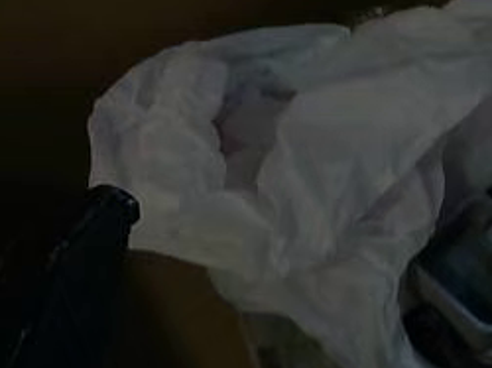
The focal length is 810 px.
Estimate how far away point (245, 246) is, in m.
0.283
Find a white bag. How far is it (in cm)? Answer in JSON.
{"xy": [327, 146], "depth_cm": 30.2}
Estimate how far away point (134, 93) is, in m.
0.341
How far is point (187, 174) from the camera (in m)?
0.294
